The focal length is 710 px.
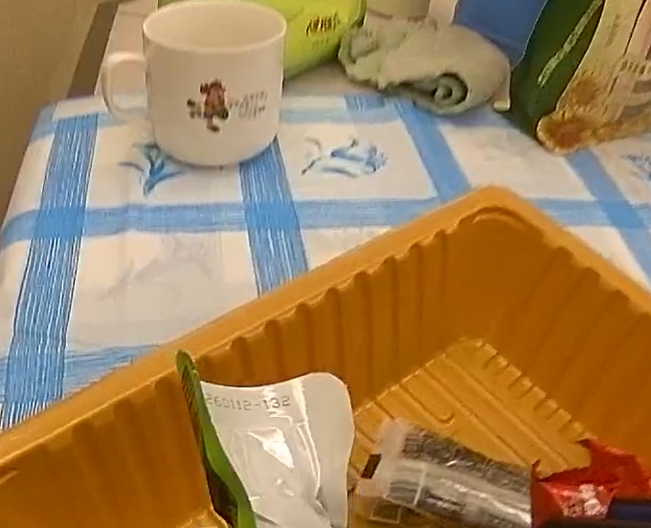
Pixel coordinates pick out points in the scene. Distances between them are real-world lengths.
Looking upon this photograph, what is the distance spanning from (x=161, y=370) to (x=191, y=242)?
158mm

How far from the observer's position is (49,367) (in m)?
0.302

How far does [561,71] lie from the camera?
45.6cm

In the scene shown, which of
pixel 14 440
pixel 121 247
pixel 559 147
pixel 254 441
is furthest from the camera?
pixel 559 147

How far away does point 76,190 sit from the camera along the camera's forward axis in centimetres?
40.4

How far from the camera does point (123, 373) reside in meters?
0.225

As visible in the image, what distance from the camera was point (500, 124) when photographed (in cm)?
51.6

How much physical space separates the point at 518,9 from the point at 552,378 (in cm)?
36.0

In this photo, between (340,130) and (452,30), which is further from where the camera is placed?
(452,30)

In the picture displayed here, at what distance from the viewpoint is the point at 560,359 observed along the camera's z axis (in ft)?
1.031

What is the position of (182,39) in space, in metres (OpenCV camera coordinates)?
(-0.086, -0.141, 0.422)

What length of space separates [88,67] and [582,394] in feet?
1.411

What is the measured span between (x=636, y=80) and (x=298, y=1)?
0.828 feet

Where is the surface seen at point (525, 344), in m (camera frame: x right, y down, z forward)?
(0.094, 0.036, 0.326)

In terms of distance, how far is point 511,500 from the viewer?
250 mm

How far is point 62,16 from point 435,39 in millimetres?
806

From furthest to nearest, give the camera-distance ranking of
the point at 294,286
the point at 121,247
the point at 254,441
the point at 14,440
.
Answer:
the point at 121,247 → the point at 294,286 → the point at 14,440 → the point at 254,441

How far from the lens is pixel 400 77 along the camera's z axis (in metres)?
0.504

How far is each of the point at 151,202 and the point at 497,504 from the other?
25.5 centimetres

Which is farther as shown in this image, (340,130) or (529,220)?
(340,130)

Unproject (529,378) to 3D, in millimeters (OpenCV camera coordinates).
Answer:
(97, 52, 326)

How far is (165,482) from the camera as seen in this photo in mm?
240

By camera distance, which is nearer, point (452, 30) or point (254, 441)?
point (254, 441)
